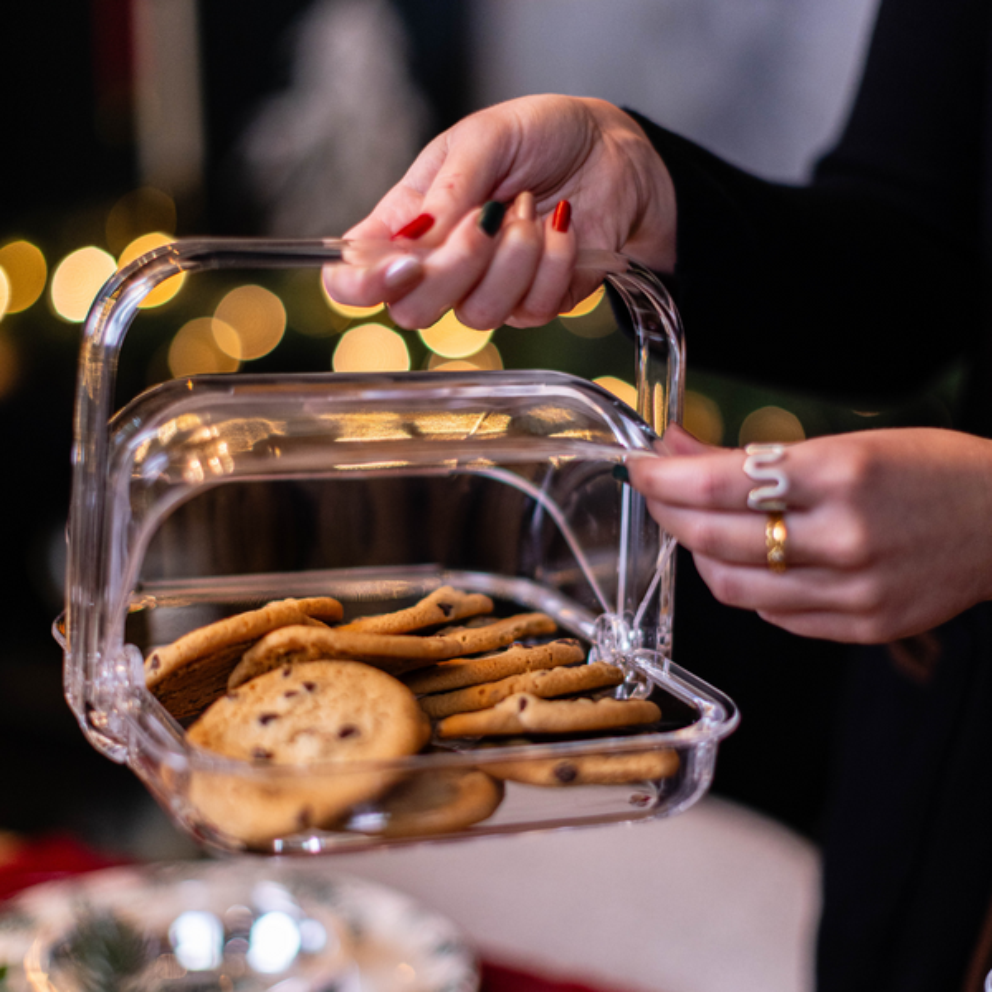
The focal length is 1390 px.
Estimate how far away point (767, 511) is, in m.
0.518
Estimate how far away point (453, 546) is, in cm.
69.8
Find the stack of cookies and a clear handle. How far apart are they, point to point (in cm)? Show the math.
Stack of cookies: pixel (384, 711), depth ~ 50.5 cm
Clear handle: pixel (100, 412), depth ~ 52.7 cm
Offset in the image plane ~ 15.5 cm
Depth offset = 52.7 - 50.5 = 2.2 cm
Straight-line distance = sqrt(offset in the image plane**2 + depth offset**2) = sqrt(15.5**2 + 2.2**2) = 15.7 cm
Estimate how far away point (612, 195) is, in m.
0.691
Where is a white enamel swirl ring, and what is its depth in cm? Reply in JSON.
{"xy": [767, 475], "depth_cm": 50.6}
